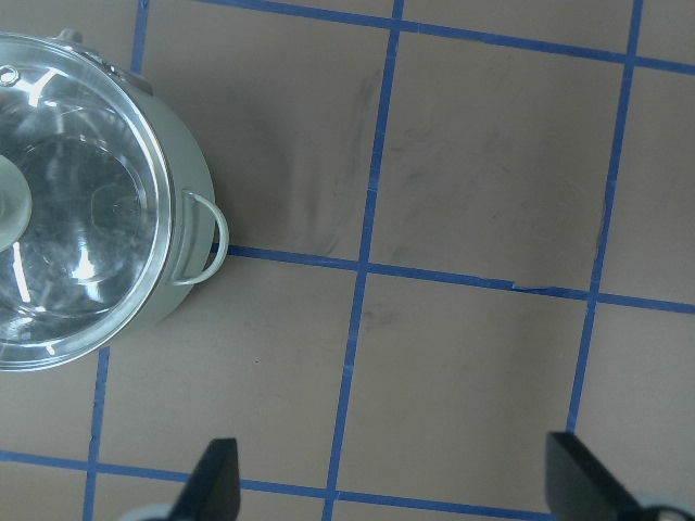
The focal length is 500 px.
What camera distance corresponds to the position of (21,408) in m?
0.50

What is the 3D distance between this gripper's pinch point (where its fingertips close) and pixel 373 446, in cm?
37.7

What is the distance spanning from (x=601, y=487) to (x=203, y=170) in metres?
0.39

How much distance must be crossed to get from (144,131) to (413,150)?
0.812 ft

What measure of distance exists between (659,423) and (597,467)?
48.6 cm

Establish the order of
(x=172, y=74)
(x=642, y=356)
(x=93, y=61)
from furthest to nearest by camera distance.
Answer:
1. (x=642, y=356)
2. (x=172, y=74)
3. (x=93, y=61)

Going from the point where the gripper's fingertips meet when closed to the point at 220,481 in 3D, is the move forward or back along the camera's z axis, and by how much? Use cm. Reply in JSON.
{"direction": "back", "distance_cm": 3.4}

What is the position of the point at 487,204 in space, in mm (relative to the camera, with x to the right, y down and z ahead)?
(132, -52, 497)

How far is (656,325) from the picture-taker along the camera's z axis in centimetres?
51.0

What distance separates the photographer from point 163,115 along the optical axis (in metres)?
0.39

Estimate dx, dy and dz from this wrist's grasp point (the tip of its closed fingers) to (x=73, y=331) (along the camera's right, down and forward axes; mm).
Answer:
(-224, -4, 220)

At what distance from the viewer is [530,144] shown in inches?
19.44

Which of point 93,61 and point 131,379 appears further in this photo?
point 131,379

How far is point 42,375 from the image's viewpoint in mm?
498

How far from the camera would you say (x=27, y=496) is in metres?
0.51

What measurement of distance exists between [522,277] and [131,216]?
371mm

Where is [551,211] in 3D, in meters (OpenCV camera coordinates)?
(0.196, -0.046, 0.499)

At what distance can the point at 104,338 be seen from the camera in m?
0.36

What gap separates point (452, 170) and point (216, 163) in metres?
0.23

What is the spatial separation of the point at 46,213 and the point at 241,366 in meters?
0.22

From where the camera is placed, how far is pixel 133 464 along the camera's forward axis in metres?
0.51

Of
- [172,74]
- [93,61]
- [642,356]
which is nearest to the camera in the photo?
[93,61]

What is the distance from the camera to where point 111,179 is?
428 mm

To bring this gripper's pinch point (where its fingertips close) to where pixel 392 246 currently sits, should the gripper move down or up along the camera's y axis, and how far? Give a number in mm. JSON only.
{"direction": "up", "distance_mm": 70}

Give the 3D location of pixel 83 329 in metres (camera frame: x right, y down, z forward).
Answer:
(-0.203, 0.054, 0.376)

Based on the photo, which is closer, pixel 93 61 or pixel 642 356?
pixel 93 61

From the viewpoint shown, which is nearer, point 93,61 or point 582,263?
point 93,61
